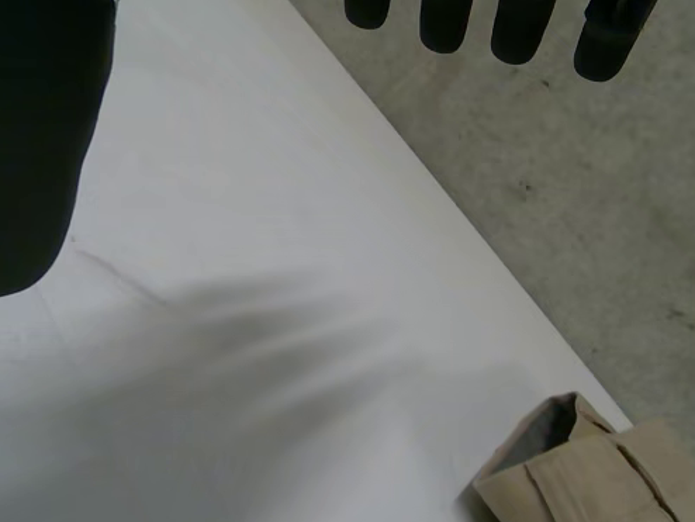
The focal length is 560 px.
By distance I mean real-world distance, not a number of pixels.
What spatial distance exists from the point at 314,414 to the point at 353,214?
0.209m

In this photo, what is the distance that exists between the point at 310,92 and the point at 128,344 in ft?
1.367

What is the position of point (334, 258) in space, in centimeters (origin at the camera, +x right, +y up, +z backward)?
(-0.9, 0.2, -36.5)

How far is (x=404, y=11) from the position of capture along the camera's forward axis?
70.1 cm

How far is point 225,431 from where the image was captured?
0.214 metres

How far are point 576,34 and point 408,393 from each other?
47.7 centimetres

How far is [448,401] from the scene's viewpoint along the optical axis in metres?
0.346

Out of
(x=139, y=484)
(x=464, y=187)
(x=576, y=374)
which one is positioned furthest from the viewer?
(x=464, y=187)

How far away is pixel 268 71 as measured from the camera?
20.39 inches

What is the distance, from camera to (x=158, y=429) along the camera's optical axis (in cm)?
19.4

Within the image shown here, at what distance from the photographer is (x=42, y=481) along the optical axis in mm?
157

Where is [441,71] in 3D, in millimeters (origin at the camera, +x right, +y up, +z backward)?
(116, 235, -682)

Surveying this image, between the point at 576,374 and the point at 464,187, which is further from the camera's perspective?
the point at 464,187

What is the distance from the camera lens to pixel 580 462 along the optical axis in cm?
25.0

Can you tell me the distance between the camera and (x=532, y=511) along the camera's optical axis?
24.5cm

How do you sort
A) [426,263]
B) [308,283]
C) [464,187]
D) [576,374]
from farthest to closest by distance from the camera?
[464,187], [576,374], [426,263], [308,283]

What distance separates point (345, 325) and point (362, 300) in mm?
36

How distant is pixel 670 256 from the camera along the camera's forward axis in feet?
1.861

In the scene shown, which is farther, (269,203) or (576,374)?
(576,374)

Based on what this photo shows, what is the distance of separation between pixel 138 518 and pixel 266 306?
12.8 centimetres

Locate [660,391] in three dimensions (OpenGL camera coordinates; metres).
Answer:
(0.326, -0.136, -0.581)

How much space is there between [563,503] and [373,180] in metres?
0.339

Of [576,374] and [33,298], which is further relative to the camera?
[576,374]
